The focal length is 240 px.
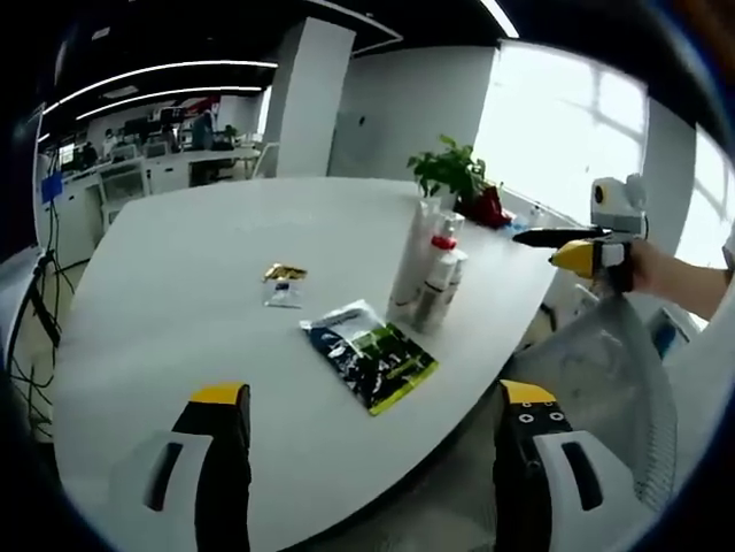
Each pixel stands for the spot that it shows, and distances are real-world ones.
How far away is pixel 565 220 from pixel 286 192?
2286 mm

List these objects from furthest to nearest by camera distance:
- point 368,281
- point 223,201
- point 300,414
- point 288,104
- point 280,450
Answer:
point 288,104 → point 223,201 → point 368,281 → point 300,414 → point 280,450

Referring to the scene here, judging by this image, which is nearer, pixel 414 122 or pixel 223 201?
pixel 223 201

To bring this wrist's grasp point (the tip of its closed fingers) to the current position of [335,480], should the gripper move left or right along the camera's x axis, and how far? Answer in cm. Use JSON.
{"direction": "left", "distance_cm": 3.0}

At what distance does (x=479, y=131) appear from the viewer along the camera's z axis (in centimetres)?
207.6

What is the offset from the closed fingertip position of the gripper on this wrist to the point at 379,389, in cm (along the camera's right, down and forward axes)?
(1.1, 7.9, 13.2)

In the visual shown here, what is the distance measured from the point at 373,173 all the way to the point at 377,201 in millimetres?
2496

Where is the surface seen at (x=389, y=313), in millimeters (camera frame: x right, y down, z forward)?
(27, 57, 365)

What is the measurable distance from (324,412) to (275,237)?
424 mm

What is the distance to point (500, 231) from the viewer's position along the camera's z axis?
1008mm

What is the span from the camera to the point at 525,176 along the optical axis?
1908 mm

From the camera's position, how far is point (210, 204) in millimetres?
663

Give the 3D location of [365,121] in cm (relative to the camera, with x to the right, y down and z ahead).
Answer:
(-9.5, -222.1, 300.4)

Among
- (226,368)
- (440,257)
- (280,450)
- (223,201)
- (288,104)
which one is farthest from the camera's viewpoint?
(288,104)

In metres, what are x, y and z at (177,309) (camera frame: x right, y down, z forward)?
(-0.296, 0.052, 0.279)

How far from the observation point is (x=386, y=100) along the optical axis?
105.53 inches

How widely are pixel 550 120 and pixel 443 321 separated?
2481 mm

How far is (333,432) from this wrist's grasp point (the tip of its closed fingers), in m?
0.136

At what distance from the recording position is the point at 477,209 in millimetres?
1046

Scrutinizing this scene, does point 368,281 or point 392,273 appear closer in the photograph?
point 368,281

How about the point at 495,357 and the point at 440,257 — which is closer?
the point at 440,257

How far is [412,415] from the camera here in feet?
0.767

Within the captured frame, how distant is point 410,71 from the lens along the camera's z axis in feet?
7.533

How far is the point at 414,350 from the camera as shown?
12.43 inches

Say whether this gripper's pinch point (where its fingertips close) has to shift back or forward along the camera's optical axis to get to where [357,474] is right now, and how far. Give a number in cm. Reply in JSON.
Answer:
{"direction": "forward", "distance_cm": 4.4}

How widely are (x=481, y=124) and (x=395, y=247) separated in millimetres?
2378

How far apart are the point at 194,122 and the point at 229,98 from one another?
5.398ft
